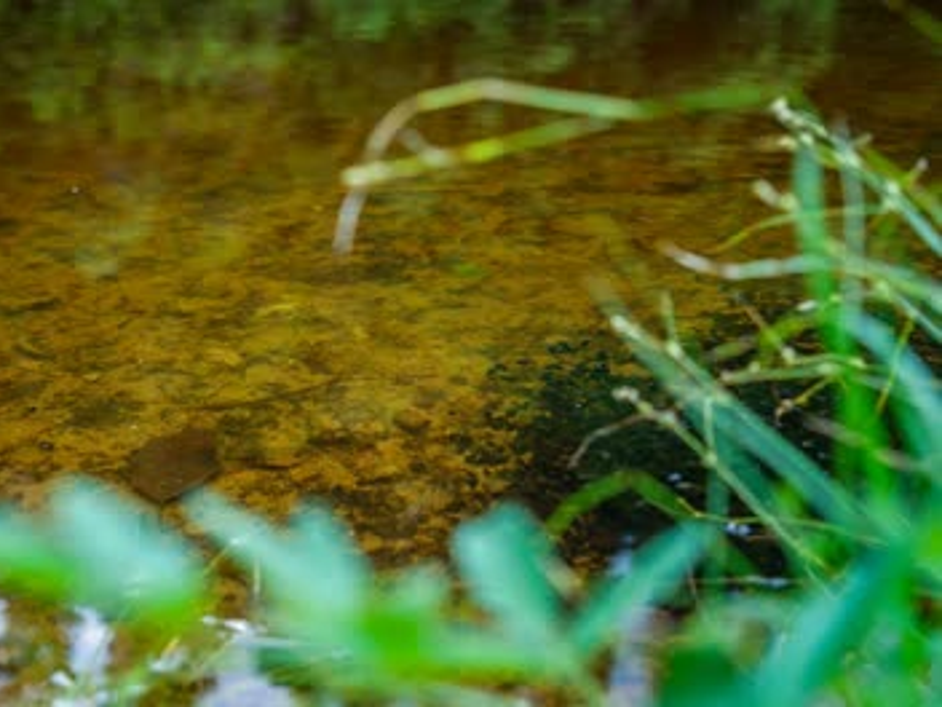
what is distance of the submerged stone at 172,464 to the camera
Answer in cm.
Approximately 165.1 centimeters.
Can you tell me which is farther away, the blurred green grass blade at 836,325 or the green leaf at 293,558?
The blurred green grass blade.
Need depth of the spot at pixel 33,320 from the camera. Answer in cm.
Approximately 199.9 centimeters.
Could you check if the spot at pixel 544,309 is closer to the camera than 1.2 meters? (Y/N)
N.
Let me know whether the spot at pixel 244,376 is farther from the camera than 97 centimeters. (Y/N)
Y.
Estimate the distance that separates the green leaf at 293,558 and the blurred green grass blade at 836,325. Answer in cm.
Approximately 58.7 centimeters.
